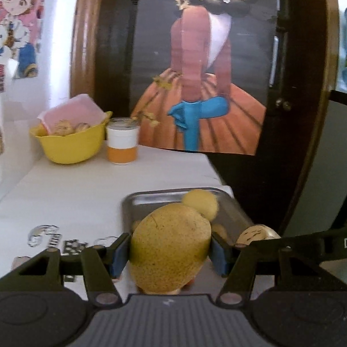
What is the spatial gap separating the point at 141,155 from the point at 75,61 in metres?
0.351

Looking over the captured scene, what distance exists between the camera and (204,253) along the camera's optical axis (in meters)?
0.127

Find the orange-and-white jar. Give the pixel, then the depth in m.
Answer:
(122, 142), 0.494 m

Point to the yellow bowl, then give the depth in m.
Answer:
(68, 147), 0.439 m

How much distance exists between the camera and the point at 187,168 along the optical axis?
53.8 centimetres

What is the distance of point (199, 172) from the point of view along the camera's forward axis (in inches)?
20.73

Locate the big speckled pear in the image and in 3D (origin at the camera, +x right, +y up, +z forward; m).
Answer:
[169, 251], at (-0.002, -0.045, 0.117)

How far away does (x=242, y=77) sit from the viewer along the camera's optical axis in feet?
2.623

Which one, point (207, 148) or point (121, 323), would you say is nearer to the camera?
point (121, 323)

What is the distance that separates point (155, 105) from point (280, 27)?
0.698 m

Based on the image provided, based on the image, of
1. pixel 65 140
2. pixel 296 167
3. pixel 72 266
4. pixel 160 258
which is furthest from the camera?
pixel 296 167

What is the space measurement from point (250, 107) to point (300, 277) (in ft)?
3.004

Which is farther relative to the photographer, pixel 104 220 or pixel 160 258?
pixel 104 220

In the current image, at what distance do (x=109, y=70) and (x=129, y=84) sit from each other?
102 mm

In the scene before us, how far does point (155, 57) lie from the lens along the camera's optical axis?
0.729 meters

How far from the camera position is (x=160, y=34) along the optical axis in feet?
2.258

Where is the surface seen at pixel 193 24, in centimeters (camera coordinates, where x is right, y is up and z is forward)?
(8.2, 59.1, 68.0)

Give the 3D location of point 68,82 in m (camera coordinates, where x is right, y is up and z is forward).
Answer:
(-0.312, 0.279, 0.539)

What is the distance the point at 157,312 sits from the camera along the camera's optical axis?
50mm

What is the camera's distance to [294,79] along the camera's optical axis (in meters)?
0.797
